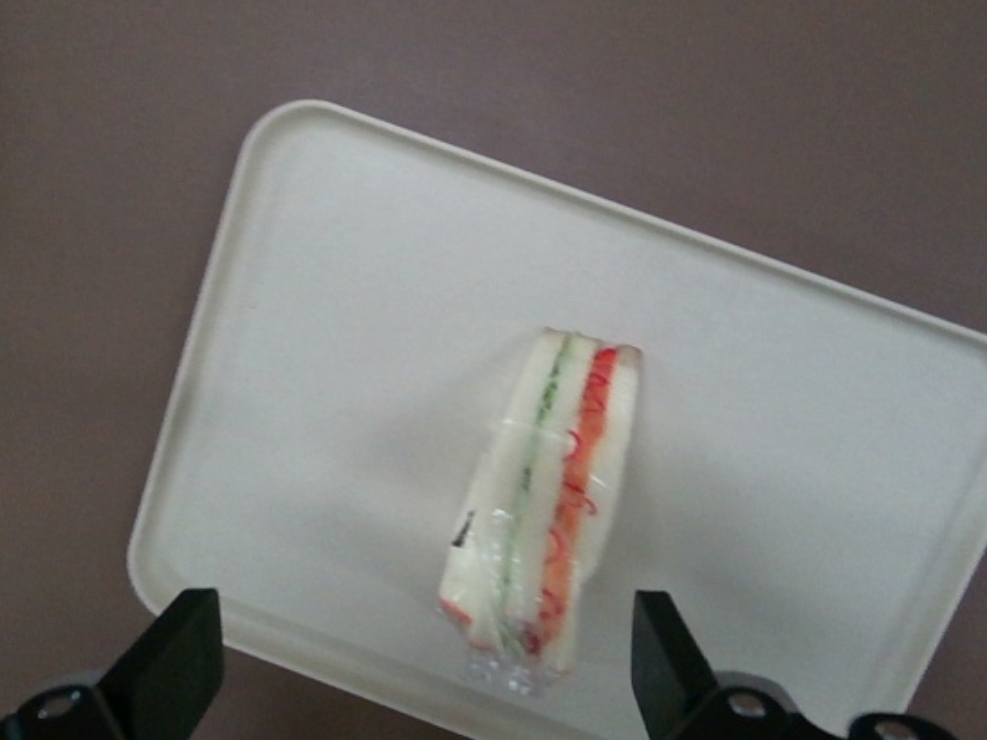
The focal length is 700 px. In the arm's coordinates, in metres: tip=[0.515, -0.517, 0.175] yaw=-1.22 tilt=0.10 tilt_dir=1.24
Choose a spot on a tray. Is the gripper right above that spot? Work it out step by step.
Tray: pixel (834, 443)
Where the gripper would land: (479, 466)
Gap right in the image: about 0.162 m
Gap up in the image: about 0.003 m
Image right, in the arm's axes = (cos(yaw), sin(yaw)) = (cos(-1.22), sin(-1.22)) = (0.344, -0.939)
Image up, in the arm's axes = (-sin(yaw), cos(yaw)) = (0.939, 0.344)
Move = gap right * image right + gap up * image up = 0.162 * (0.344, -0.939) + 0.003 * (0.939, 0.344) = (0.059, -0.151) m
Target = tip + move = (0.515, -0.517) + (0.059, -0.151) = (0.574, -0.668) m
Distance to move = sqrt(0.059^2 + (-0.151)^2) = 0.162 m
Lined up (within 0.02 m)? 0.162 >= 0.02, so no
